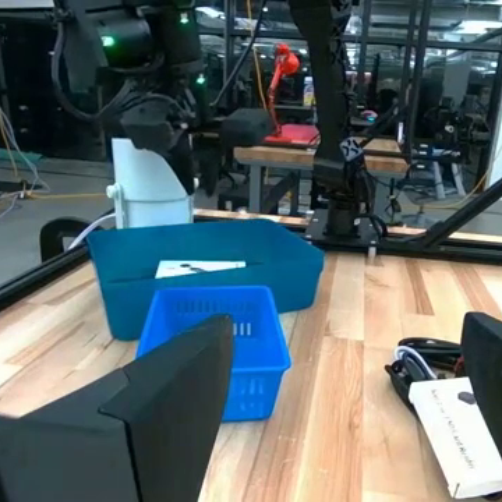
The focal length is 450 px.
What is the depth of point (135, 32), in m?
0.42
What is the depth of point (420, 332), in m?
0.52
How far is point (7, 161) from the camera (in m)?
4.58
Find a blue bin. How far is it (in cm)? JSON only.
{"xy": [250, 244], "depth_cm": 67.9}
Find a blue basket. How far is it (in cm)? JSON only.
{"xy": [183, 306], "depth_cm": 45.4}
